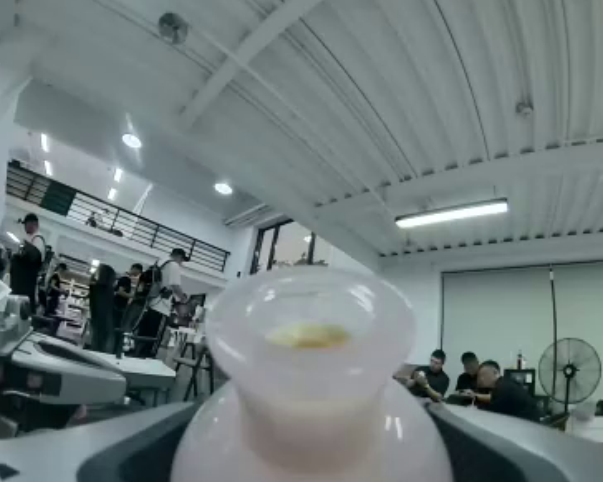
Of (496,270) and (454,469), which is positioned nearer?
(454,469)

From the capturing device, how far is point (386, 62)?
146.2 cm

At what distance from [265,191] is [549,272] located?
4009 millimetres

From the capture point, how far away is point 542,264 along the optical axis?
2654 mm

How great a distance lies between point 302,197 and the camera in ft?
10.249

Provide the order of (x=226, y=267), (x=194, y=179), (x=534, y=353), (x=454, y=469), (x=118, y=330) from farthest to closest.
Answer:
(x=226, y=267), (x=194, y=179), (x=534, y=353), (x=118, y=330), (x=454, y=469)

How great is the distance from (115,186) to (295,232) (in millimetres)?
5966

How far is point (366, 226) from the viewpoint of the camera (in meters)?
3.546

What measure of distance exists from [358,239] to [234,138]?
245.6 cm

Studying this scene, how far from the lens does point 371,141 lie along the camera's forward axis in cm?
214.0

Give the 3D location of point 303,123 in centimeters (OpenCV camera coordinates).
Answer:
(1.3, -101.7, 210.2)

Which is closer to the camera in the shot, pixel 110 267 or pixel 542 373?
pixel 110 267

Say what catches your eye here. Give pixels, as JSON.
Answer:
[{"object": "pale pink container", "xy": [312, 481]}]

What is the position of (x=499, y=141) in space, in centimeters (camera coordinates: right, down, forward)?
(163.8, -91.0, 172.4)

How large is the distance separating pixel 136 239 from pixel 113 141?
9.576ft

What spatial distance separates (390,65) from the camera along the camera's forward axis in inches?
58.08

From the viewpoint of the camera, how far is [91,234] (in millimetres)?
5778

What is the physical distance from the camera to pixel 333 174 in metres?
2.686
